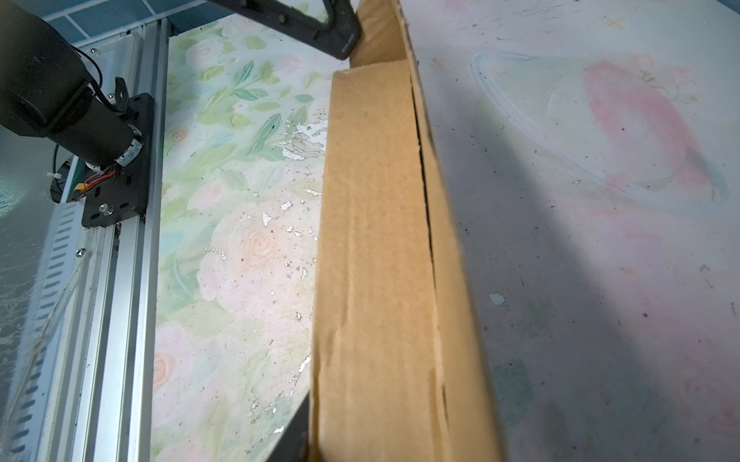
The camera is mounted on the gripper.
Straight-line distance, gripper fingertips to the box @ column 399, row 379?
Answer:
4.4 cm
